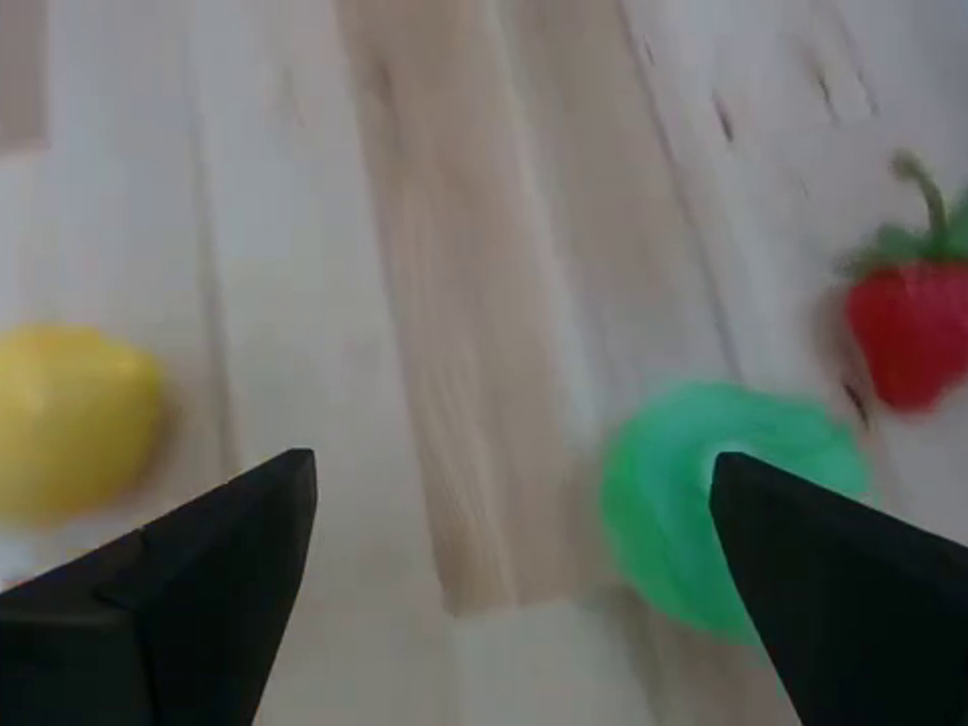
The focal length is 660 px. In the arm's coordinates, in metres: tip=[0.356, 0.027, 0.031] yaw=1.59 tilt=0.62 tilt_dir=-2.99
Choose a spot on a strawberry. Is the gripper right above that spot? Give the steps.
Strawberry: at (940, 305)
Going straight down, the gripper lands at: (519, 492)
Gap right in the picture ≈ 0.083 m
Gap up in the picture ≈ 0.033 m
Picture right, in the arm's axes = (cos(yaw), sin(yaw)) = (cos(1.59), sin(1.59)) = (-0.019, 1.000)
Picture up, in the arm's axes = (-sin(yaw), cos(yaw)) = (-1.000, -0.019)
Move = gap right × picture right + gap up × picture up = 0.083 × (-0.019, 1.000) + 0.033 × (-1.000, -0.019) = (-0.035, 0.082) m
New position = tip + move = (0.356, 0.027) + (-0.035, 0.082) = (0.321, 0.109) m
Distance to move = √((-0.035)² + 0.082²) = 0.089 m
Lined up (within 0.02 m)? 0.089 ≥ 0.02, so no
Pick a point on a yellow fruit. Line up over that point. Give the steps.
Yellow fruit: at (35, 422)
Going straight down, the gripper lands at: (519, 492)
Gap right in the picture ≈ -0.096 m
Gap up in the picture ≈ 0.013 m
Picture right, in the arm's axes = (cos(yaw), sin(yaw)) = (cos(1.59), sin(1.59)) = (-0.019, 1.000)
Picture up, in the arm's axes = (-sin(yaw), cos(yaw)) = (-1.000, -0.019)
Move = gap right × picture right + gap up × picture up = -0.096 × (-0.019, 1.000) + 0.013 × (-1.000, -0.019) = (-0.011, -0.096) m
New position = tip + move = (0.356, 0.027) + (-0.011, -0.096) = (0.345, -0.069) m
Distance to move = √((-0.011)² + (-0.096)²) = 0.097 m
Lined up before the move (within 0.02 m)? 0.097 ≥ 0.02, so no
